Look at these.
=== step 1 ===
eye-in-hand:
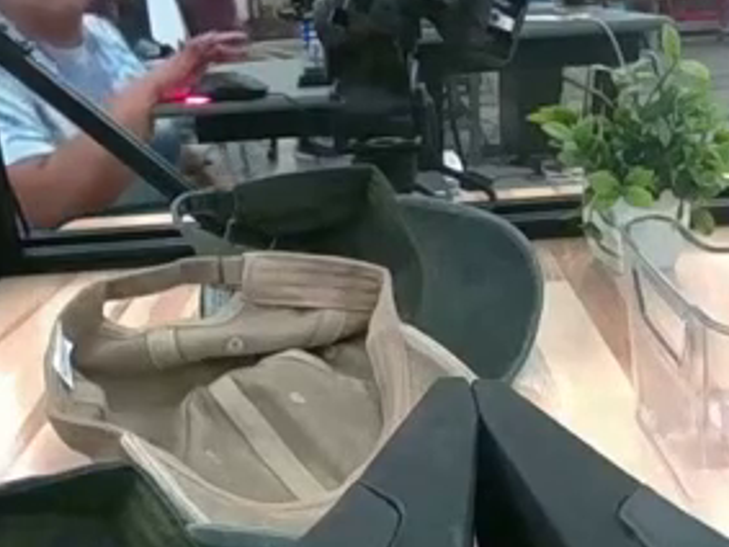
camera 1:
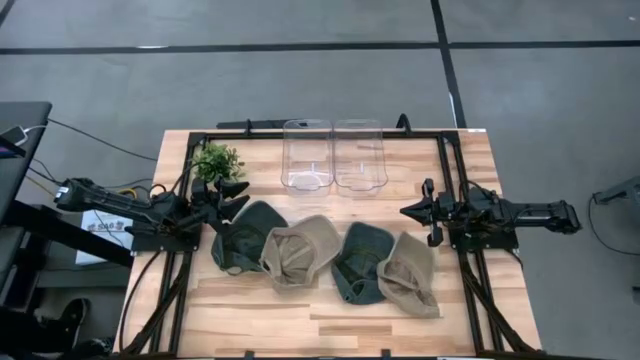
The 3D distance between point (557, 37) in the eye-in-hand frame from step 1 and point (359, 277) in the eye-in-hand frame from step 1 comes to 0.862m.
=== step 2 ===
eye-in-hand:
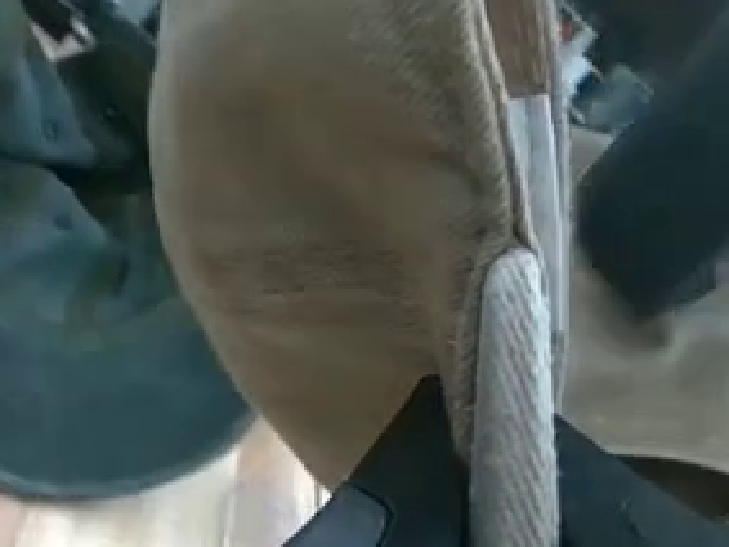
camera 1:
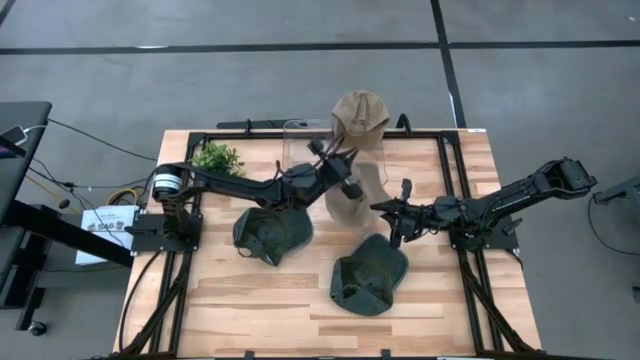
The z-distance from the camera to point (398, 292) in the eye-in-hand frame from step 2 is 0.107m.
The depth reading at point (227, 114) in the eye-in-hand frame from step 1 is 1.269m.
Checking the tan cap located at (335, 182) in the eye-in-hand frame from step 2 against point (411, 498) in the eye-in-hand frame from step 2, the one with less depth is point (411, 498) in the eye-in-hand frame from step 2.
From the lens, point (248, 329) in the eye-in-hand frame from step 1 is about 0.496m away.
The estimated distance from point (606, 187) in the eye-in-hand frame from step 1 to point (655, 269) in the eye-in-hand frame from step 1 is 0.225m.
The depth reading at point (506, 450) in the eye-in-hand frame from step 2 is 0.076m.
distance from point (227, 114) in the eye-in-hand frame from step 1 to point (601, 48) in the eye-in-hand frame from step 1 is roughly 0.570m
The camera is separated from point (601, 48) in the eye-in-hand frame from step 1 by 1.231m.
